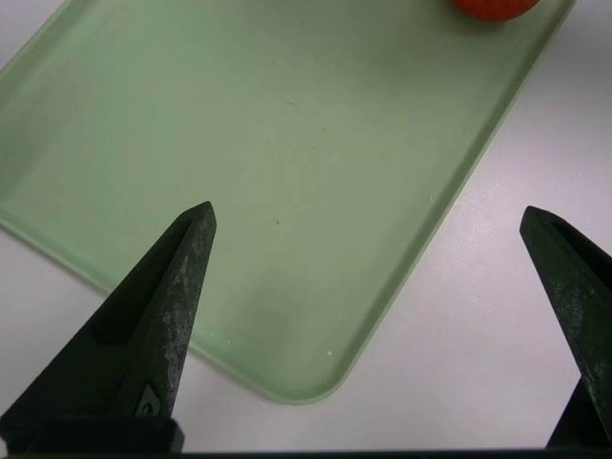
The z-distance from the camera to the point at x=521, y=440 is 25.5 cm.
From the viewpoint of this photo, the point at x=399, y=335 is 25.9 cm away.
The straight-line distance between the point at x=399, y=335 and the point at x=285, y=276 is 8.2 cm.
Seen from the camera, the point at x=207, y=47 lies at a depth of 27.5 cm.
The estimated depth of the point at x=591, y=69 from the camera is 29.0 cm.
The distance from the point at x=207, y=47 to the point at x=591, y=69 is 27.8 cm.
